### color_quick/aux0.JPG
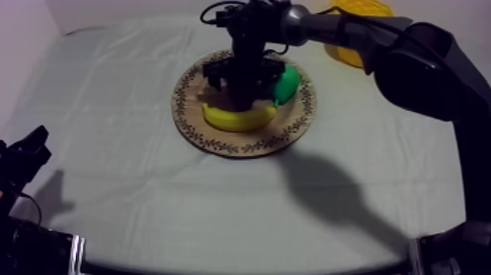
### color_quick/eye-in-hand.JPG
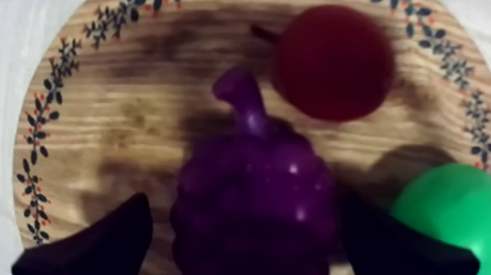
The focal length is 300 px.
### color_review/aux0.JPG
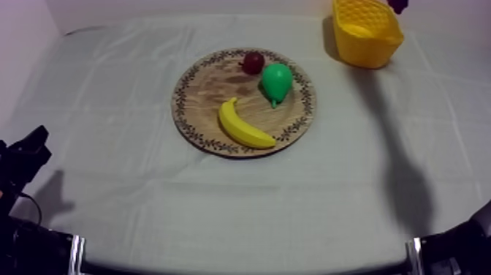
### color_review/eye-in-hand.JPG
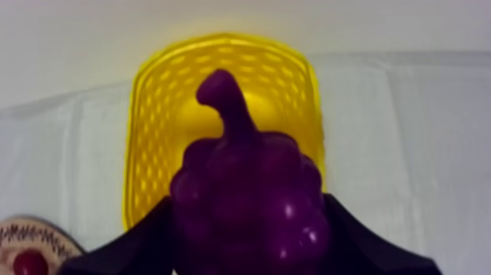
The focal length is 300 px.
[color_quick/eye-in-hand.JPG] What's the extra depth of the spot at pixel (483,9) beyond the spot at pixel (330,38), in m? 0.030
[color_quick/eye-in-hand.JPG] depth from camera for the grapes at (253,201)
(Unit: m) 0.093
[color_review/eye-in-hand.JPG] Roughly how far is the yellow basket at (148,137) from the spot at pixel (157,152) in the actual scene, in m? 0.025
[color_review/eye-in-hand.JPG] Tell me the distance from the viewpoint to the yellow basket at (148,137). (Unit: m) 0.292
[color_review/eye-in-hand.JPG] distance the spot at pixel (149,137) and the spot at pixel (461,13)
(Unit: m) 0.410
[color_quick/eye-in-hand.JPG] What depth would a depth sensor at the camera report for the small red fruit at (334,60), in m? 0.096
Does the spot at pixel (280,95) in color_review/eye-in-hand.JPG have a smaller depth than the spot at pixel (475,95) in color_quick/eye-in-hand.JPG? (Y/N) N
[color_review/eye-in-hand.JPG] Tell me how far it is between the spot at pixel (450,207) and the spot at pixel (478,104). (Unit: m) 0.179
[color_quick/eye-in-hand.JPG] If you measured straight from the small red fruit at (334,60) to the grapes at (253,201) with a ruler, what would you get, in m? 0.054
